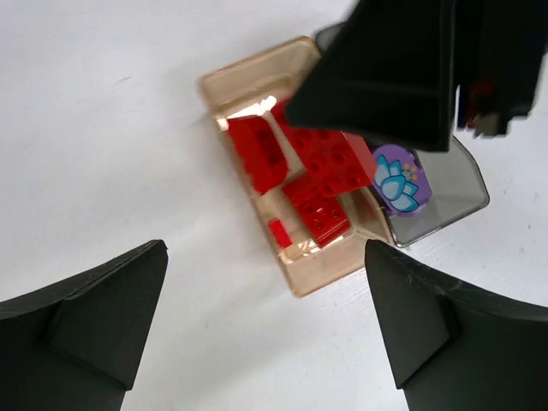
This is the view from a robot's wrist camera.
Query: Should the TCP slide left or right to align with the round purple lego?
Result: Right!
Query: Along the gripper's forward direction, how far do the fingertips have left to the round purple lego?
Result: Still 10.1 cm.
